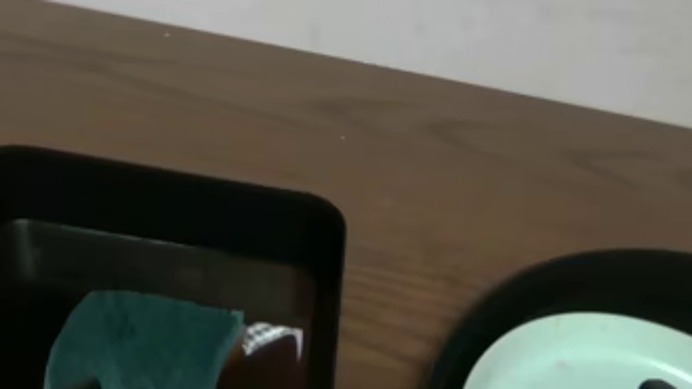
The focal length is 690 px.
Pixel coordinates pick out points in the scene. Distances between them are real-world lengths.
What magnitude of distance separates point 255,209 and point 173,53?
256 millimetres

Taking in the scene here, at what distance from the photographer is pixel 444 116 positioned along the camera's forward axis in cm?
54.5

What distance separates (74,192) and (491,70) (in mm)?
376

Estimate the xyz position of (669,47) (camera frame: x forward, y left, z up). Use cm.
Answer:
(57.1, -27.8, 12.6)

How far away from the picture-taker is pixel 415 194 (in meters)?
0.446

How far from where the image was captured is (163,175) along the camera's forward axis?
346mm

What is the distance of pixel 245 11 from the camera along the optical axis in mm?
583

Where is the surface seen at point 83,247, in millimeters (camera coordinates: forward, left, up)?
(356, 135, -27)

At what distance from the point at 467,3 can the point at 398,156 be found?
16.8 centimetres

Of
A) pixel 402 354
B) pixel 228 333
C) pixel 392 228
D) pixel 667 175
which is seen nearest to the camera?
pixel 228 333

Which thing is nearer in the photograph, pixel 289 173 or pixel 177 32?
pixel 289 173

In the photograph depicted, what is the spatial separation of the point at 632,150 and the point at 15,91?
1.538ft

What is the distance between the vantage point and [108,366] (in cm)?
25.8

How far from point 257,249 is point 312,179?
0.288 feet

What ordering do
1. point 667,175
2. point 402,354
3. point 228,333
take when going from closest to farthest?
point 228,333 < point 402,354 < point 667,175

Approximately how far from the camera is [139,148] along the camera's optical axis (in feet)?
1.438

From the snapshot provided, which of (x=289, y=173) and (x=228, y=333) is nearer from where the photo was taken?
(x=228, y=333)

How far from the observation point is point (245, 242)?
0.365 meters

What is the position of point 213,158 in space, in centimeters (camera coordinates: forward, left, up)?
(44.3, 8.5, 2.3)

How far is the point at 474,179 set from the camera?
0.473 m

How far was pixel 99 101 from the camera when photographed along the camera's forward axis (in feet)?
1.565

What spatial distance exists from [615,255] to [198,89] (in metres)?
0.315

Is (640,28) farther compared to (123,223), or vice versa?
(640,28)
